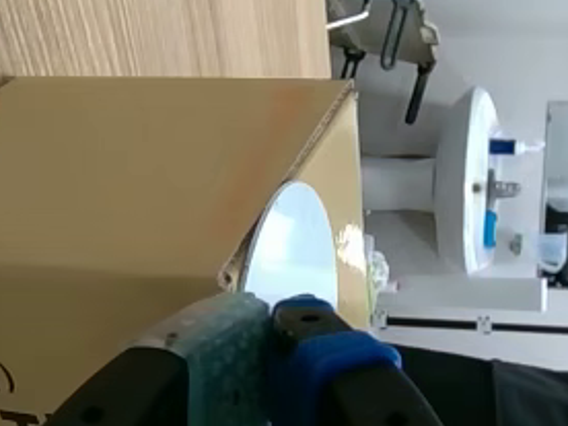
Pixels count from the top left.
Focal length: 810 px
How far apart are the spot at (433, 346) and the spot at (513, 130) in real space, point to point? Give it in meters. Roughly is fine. 0.8 meters.
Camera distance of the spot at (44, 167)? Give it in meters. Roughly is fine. 0.2 meters.
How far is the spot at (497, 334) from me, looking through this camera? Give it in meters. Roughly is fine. 1.9 meters.
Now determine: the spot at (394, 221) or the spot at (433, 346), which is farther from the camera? The spot at (394, 221).
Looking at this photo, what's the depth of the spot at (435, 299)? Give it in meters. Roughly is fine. 2.3 meters.
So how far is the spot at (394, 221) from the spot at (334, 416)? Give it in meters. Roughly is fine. 2.3 meters.
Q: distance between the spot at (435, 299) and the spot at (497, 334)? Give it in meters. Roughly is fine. 0.5 meters.
